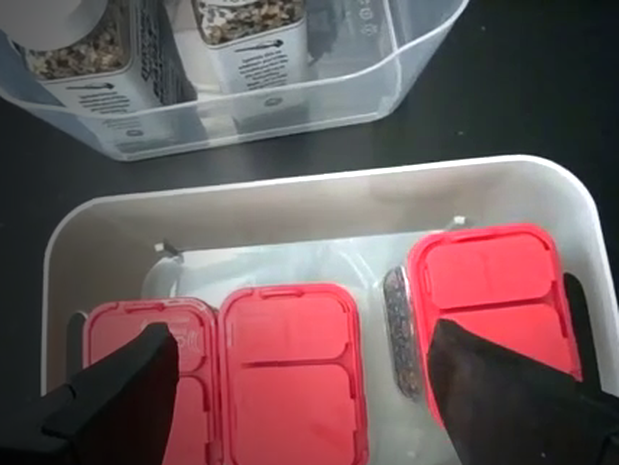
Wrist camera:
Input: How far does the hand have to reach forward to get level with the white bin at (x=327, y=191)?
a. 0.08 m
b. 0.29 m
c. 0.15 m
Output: a
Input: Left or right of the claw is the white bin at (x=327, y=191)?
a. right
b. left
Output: a
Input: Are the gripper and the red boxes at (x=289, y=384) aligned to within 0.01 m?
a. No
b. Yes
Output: a
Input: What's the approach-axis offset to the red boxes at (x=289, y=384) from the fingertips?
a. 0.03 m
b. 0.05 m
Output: a
